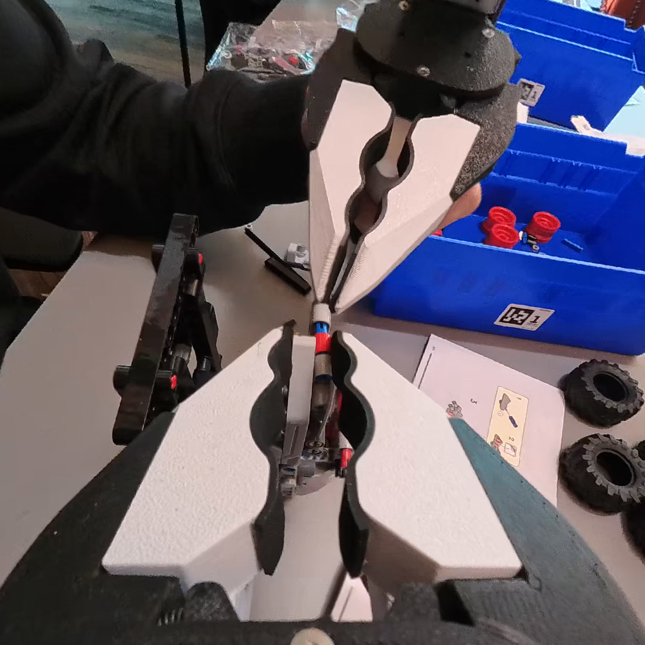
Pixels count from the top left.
Q1. Find the real distance, not the image one, between the small lego sub-assembly at (298,385) and point (417,35).
A) 168 mm B) 348 mm C) 81 mm D) 39 mm
A1. A

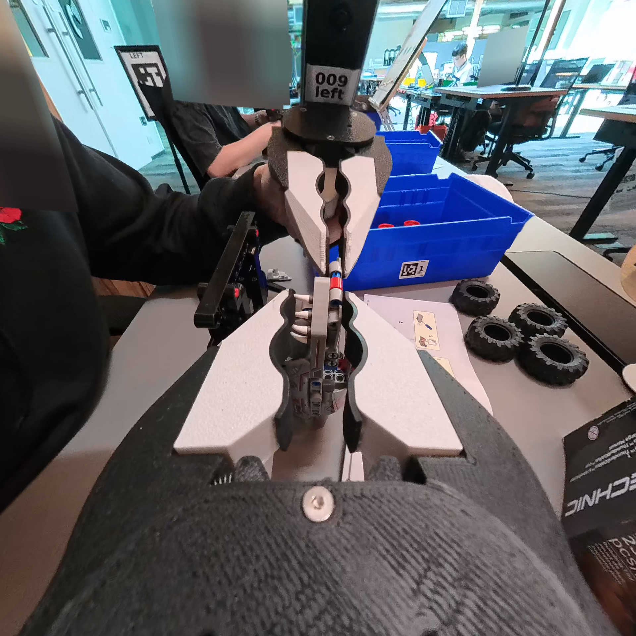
Q2. Find the real distance, not the image one, between the blue bin at (447,247) and point (379,277).
A) 202 mm B) 100 mm
A2. B

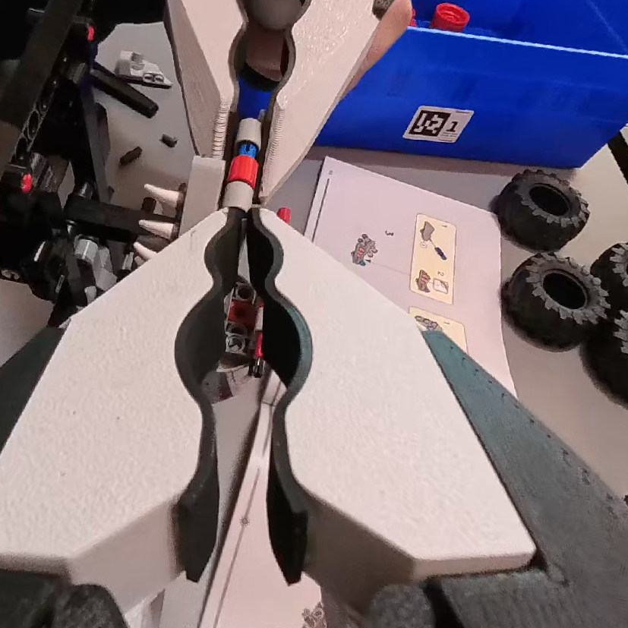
Q3. Find the real distance, not the image one, between the instruction sheet at (405,250) and point (110,463).
A) 334 mm B) 565 mm
A3. A

